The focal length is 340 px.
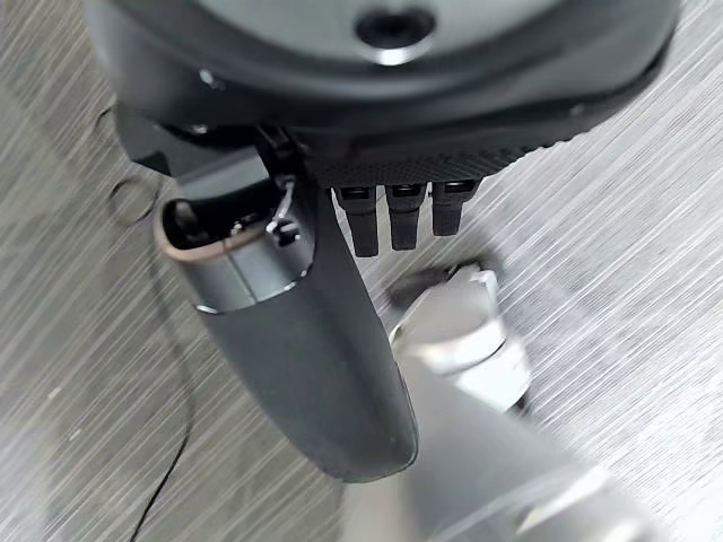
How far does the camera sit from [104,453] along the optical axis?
741mm

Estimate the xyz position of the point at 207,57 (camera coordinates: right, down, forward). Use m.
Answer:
(-0.020, -0.029, 0.044)

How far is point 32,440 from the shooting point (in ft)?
2.606

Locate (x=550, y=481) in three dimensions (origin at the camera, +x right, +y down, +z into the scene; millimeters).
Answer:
(93, 98, 165)

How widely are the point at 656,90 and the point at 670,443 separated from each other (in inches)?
21.06

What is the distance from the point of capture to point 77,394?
756 millimetres

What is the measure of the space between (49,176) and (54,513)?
0.783m

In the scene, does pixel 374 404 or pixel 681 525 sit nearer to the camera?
pixel 374 404

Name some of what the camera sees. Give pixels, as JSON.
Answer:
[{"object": "grey streaked floor", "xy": [633, 225]}]

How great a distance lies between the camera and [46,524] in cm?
78.7

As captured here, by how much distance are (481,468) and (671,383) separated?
539mm

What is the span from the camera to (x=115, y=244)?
71.8 cm

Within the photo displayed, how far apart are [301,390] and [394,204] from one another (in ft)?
0.294

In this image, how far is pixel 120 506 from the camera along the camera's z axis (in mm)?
734

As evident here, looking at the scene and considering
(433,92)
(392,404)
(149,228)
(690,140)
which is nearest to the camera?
(433,92)

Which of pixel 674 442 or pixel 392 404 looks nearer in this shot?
pixel 392 404

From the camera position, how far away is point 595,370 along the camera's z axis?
536mm

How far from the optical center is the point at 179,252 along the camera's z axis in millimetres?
62
